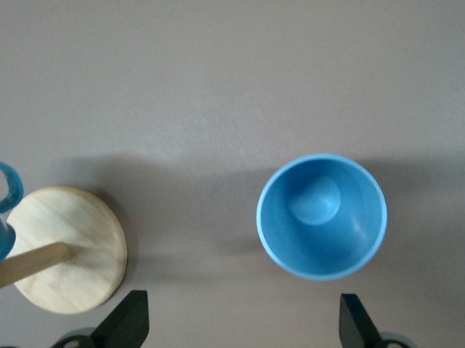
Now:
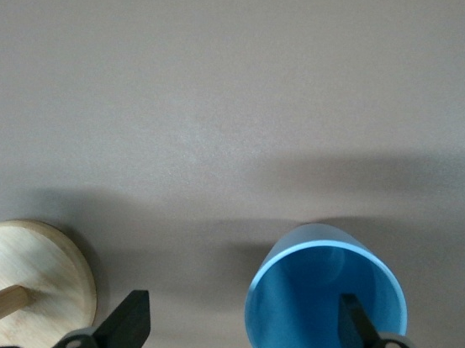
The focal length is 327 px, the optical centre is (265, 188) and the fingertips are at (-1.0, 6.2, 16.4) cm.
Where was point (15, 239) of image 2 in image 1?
[55, 201]
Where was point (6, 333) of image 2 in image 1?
[51, 284]
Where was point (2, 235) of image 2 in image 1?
[44, 199]
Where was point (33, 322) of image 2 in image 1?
[74, 273]
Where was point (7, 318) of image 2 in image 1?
[51, 270]
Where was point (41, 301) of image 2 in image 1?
[80, 254]
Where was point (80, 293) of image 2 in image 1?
[113, 246]
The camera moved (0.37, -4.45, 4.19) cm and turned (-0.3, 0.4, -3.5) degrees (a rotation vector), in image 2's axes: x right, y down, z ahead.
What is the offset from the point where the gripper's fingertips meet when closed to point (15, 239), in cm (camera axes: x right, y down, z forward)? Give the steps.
Match in image 1: (55, 201)
Lens distortion: small
Corrected for the turn = (55, 201) rotated by (0.3, -0.4, 3.5) degrees = (51, 186)
Disparity in y = 186 - 239 = -53 px
Pixels from centre = 186 - 188 = -2 px
Depth = (focal length * move down - pixels from centre * move ahead) / disparity = (327 * (-4.45) - (-2) * 4.19) / (-53) = (-1455.15 - (-8.38)) / (-53) = -1446.77 / (-53) = 27.3 cm
Right of the camera ~ -21.1 cm
Down from the camera ~ 4.3 cm
Offset = (right, down, depth) - fingertips = (-21.1, 4.3, 27.3) - (-1.0, 6.2, 16.4) = (-20.1, -1.9, 10.9) cm
Between the fingers? no
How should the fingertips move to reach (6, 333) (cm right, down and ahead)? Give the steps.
Match in image 1: (51, 284)
Lens distortion: small
Corrected for the turn = (51, 284) rotated by (0.3, -0.4, 3.5) degrees = (43, 269)
Disparity in y = 269 - 333 = -64 px
Pixels from centre = 269 - 188 = 81 px
Depth = (focal length * move down - pixels from centre * move ahead) / disparity = (327 * (-4.45) - 81 * 4.19) / (-64) = (-1455.15 - 339.39) / (-64) = -1794.54 / (-64) = 28.0 cm
Right of the camera ~ -22.3 cm
Down from the camera ~ 12.6 cm
Offset = (right, down, depth) - fingertips = (-22.3, 12.6, 28.0) - (-1.0, 6.2, 16.4) = (-21.3, 6.4, 11.6) cm
Between the fingers? no
